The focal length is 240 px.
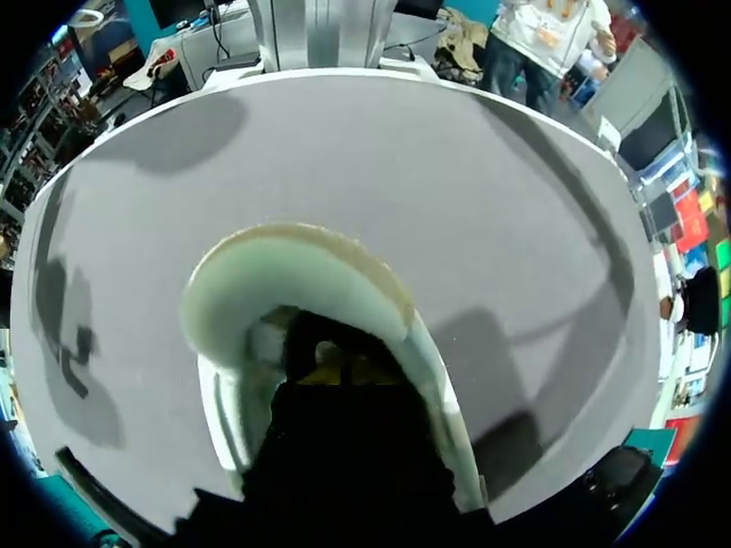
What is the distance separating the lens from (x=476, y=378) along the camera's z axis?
0.145 meters

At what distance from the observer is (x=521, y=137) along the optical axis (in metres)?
0.233

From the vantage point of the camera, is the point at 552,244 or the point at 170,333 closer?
the point at 170,333

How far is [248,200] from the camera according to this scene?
16.4 cm

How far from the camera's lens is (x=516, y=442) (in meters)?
0.131

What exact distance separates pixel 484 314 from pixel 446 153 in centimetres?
14.9

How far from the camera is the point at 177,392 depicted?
120 millimetres

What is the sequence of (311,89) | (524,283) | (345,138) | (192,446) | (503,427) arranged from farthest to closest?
(311,89) > (345,138) > (524,283) > (503,427) > (192,446)

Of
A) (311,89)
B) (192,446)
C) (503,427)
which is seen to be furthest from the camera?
(311,89)

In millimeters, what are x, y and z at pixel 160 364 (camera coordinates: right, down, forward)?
(-143, 67, 123)

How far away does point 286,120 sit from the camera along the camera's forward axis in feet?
0.628

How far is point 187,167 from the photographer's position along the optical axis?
16.8 cm

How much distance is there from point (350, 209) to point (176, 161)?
184mm

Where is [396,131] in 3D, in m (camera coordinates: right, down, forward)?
(0.037, -0.134, 0.199)

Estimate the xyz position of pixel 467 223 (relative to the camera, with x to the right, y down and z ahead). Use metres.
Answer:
(0.089, -0.040, 0.178)

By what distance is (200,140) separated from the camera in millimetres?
178

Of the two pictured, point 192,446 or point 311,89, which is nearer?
point 192,446

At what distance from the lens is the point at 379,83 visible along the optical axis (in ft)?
0.741

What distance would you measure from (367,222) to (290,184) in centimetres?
6.6

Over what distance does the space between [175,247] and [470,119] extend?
330 millimetres

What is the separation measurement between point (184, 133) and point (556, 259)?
1.361 ft

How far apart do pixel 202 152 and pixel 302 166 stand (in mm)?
106
